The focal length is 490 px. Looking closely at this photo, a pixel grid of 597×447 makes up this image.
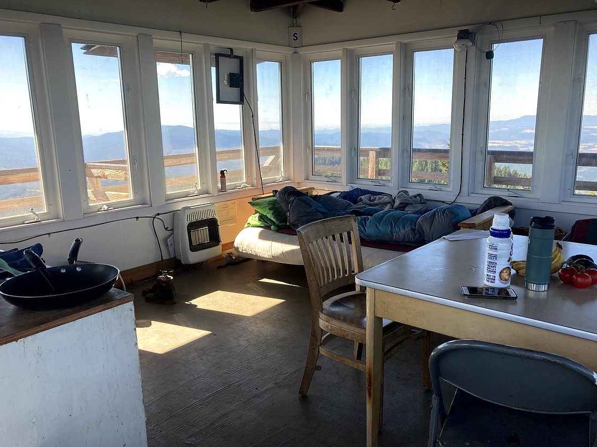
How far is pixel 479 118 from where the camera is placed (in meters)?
4.83

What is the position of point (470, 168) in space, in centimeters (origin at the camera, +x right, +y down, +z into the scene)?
(170, -55, 491)

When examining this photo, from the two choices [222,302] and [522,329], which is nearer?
[522,329]

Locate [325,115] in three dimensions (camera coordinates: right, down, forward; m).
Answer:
(0.32, -1.29, 5.90)

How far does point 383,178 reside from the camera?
5.60 metres

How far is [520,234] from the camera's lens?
4.25 m

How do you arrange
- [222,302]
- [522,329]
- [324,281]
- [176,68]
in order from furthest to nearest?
[176,68], [222,302], [324,281], [522,329]

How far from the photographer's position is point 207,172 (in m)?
5.15

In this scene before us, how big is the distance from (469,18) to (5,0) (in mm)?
3901

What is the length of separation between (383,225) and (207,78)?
7.75ft

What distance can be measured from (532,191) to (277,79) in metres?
3.07

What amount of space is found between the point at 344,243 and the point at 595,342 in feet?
4.52

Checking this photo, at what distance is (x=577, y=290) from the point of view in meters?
1.78

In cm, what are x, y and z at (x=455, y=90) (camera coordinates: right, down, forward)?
(153, -130, 486)

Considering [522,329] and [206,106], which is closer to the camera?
[522,329]

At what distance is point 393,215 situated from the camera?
422 centimetres

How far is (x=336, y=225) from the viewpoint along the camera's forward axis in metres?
2.66

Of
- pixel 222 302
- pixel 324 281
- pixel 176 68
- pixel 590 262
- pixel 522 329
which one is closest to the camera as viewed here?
pixel 522 329

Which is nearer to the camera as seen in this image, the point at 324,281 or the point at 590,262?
the point at 590,262

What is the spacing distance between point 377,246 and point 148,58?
265cm

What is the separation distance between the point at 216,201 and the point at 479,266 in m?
3.54

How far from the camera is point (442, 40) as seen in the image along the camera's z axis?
4913 mm

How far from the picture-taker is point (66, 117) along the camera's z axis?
3.96 m
